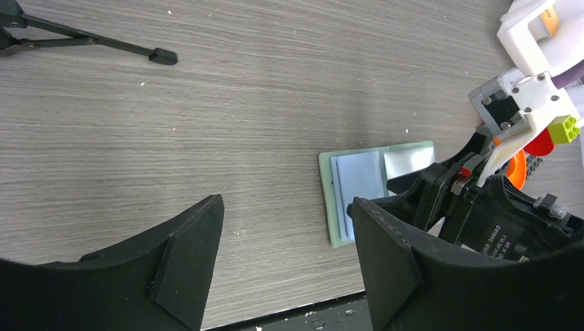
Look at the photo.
Query: camera to the surface at (25, 150) distance pls
I need it in millimetres. Digits only.
Result: 214
Query: Estimate the distance that separates the surface at (425, 83) and the surface at (302, 293). I need it in millimetres. Digits only.
Result: 325
Query: Say the depth of the surface at (302, 293). I need it in millimetres. Digits only.
Result: 306
Query: Of the surface at (460, 118) and the surface at (226, 123), which lies nearer to the camera?
Result: surface at (226, 123)
